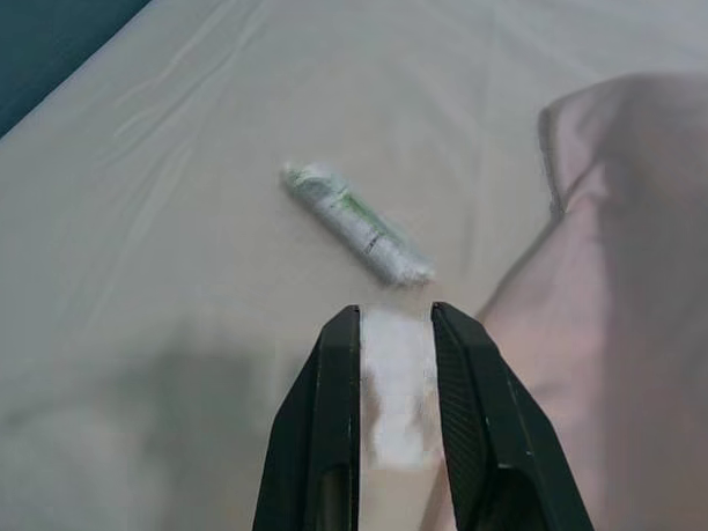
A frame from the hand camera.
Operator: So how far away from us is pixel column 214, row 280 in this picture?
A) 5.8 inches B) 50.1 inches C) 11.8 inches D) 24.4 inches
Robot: C) 11.8 inches
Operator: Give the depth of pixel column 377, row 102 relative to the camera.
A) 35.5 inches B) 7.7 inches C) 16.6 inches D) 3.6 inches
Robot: C) 16.6 inches
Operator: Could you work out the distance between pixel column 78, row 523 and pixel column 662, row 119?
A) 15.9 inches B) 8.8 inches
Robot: A) 15.9 inches
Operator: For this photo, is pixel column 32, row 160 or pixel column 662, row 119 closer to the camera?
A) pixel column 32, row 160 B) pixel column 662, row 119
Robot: B) pixel column 662, row 119
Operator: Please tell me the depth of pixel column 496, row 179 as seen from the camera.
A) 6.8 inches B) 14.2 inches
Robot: B) 14.2 inches
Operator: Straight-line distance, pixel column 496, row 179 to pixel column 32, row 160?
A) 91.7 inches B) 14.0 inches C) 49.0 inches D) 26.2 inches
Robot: B) 14.0 inches
